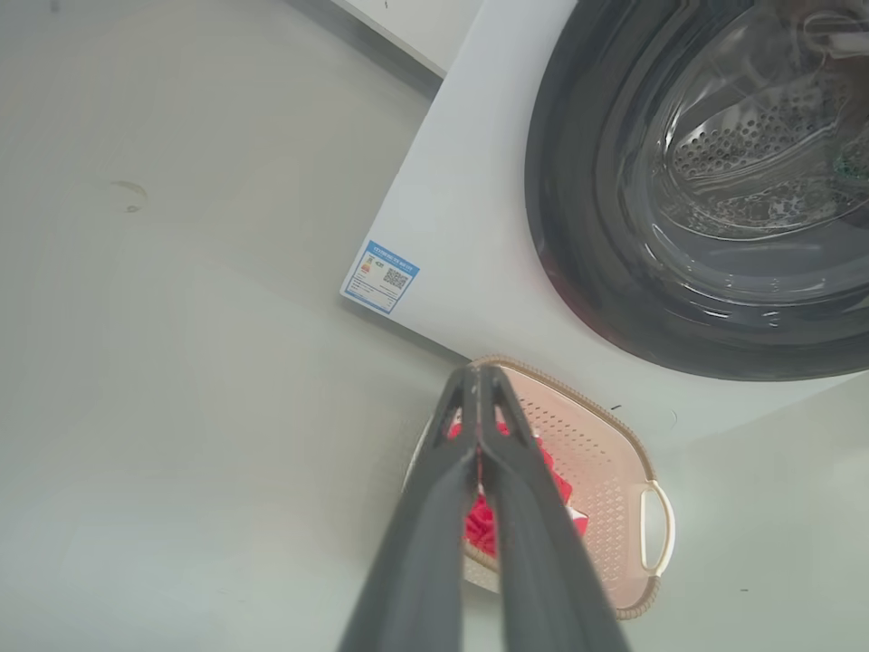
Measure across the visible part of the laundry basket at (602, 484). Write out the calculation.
True size ≈ 28.0 cm
Opposite edges: (537, 370), (659, 584)
Size in the image = √((659 − 537)² + (584 − 370)²) = 246 px
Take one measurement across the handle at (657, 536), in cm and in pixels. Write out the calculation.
True size ≈ 11.3 cm
Opposite edges: (657, 483), (657, 576)
Size in the image = 576 − 483 = 93 px
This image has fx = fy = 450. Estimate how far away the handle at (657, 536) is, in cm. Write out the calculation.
Depth = focal length × true size ÷ size in the image = 450 × 11.3 ÷ 93 = 54.7 cm
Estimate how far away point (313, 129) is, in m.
0.826
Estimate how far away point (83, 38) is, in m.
0.654
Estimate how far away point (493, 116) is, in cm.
39.8
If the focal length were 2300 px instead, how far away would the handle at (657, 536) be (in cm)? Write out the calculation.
Depth = focal length × true size ÷ size in the image = 2300 × 11.3 ÷ 93 = 279.5 cm
